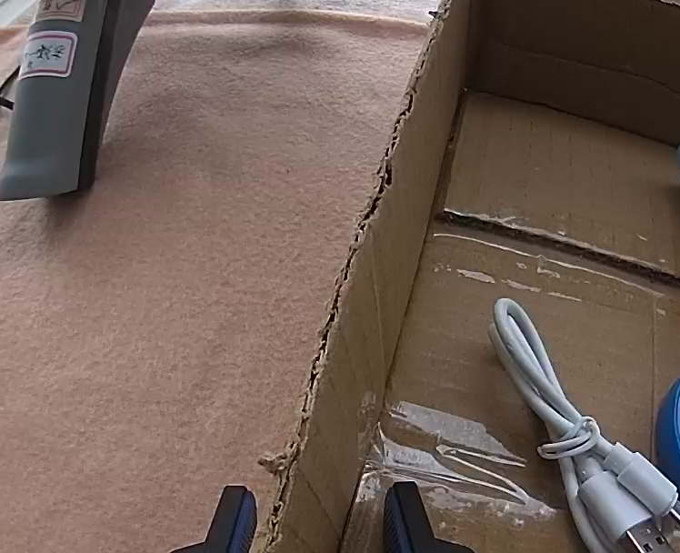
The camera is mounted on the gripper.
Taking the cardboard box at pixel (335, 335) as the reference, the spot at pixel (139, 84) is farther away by 0.16 m.
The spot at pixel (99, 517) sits 0.13 m from the camera.
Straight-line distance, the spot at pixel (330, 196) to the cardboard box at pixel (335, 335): 0.11 m.
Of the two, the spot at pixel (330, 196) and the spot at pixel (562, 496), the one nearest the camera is the spot at pixel (562, 496).
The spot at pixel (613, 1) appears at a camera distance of 0.18 m.
